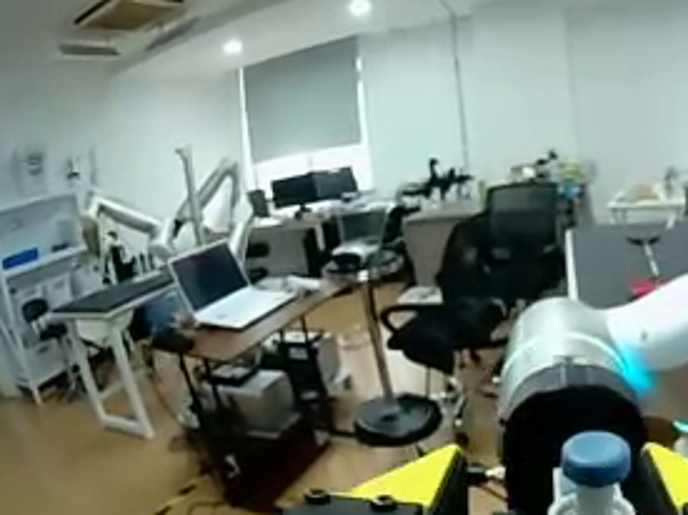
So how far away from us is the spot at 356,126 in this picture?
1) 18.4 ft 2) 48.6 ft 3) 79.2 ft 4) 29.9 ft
1) 18.4 ft

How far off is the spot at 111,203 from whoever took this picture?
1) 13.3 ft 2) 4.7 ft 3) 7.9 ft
3) 7.9 ft

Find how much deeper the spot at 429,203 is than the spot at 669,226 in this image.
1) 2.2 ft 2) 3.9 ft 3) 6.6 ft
3) 6.6 ft

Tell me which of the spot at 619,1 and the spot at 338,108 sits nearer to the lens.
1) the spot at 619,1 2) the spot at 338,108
1) the spot at 619,1

